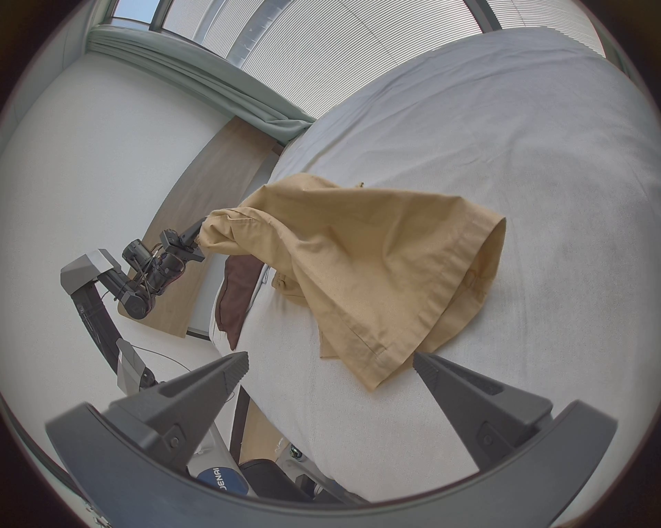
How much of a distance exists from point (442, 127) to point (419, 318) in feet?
1.122

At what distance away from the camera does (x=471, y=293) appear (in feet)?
0.449

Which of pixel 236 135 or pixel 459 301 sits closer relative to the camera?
pixel 459 301

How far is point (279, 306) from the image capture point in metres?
0.387

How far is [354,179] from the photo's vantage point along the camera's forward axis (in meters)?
0.371

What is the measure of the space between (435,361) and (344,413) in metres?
0.179

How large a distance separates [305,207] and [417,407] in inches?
10.26

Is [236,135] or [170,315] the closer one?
[170,315]

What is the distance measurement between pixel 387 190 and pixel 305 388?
0.293 m

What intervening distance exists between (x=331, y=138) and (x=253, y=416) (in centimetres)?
161.1

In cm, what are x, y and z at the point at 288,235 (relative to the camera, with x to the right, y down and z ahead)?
(-5.0, -3.4, 20.9)

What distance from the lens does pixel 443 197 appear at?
5.33 inches

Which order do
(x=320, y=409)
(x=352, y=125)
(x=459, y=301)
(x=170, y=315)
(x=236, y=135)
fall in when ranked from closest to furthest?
(x=459, y=301)
(x=320, y=409)
(x=352, y=125)
(x=170, y=315)
(x=236, y=135)

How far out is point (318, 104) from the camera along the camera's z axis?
961 millimetres

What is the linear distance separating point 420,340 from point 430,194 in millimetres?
135

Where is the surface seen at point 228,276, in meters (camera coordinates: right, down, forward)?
(-0.366, 0.045, 0.590)

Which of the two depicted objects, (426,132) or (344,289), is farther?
(426,132)

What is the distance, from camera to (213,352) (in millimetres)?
819

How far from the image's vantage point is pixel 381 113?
0.425 metres

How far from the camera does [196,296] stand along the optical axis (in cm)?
79.6

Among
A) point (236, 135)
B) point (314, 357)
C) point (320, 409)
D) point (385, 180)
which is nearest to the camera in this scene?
point (320, 409)

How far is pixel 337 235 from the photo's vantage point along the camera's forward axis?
22.1cm

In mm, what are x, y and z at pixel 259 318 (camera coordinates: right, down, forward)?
(-184, 140, 435)
